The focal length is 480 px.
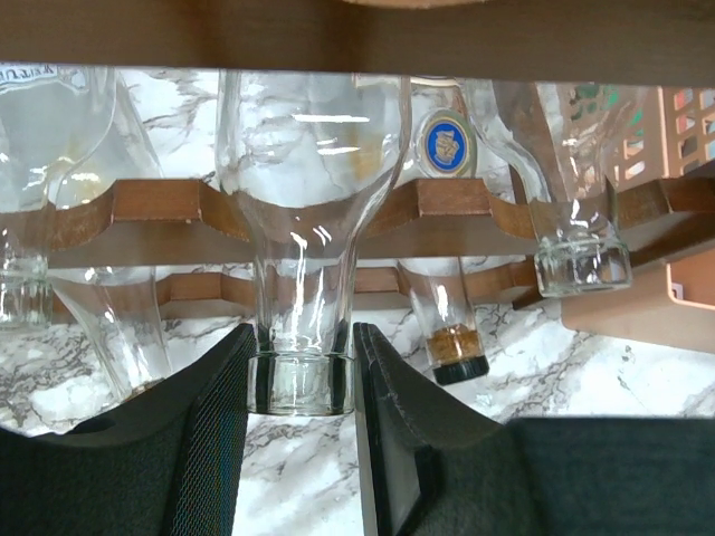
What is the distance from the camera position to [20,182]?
13.5 cm

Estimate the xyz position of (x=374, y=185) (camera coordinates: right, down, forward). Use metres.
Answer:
(0.004, -0.022, 0.133)

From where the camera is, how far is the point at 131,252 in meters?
0.16

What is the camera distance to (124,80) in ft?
1.02

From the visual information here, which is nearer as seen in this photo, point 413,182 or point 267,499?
point 413,182

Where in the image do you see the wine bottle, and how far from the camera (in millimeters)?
(311, 168), 130 millimeters

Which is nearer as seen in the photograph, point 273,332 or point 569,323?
point 273,332

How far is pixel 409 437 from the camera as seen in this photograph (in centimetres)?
6.5

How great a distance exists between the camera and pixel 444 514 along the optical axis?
0.183 feet

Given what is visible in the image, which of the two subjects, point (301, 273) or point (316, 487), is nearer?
point (301, 273)

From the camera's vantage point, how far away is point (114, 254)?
0.15m

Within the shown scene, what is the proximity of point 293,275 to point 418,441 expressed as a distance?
3.04 inches

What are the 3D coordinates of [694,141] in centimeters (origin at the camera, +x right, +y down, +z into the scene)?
(24.2, -9.1, 36.3)

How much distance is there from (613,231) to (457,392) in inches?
6.34

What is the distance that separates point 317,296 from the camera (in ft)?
0.43

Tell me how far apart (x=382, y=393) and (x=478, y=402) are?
23.3cm

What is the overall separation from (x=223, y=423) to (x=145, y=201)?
0.252 feet

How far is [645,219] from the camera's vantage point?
0.19m
